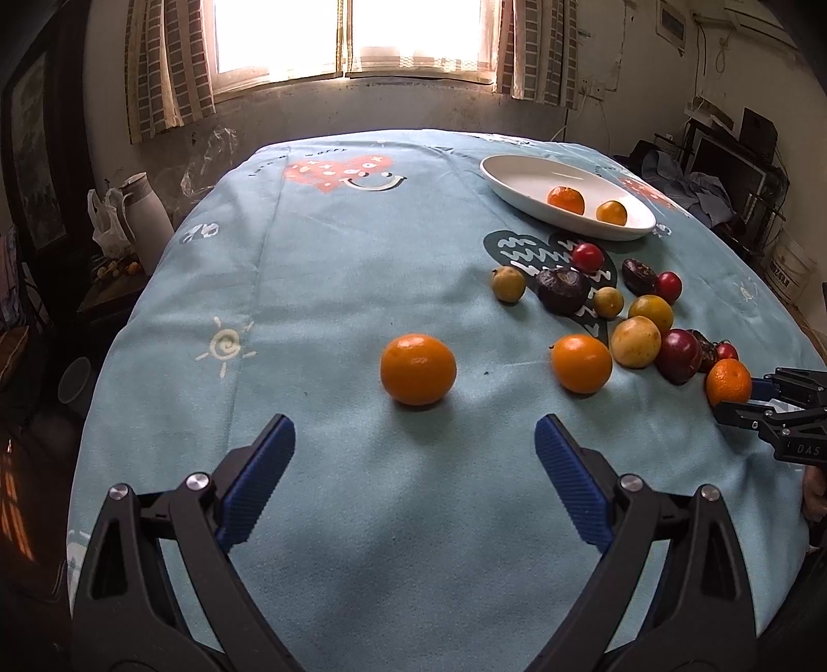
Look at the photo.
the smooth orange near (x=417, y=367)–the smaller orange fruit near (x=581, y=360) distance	9.4 cm
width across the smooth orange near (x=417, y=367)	3.9 cm
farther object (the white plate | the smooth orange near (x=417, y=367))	The white plate
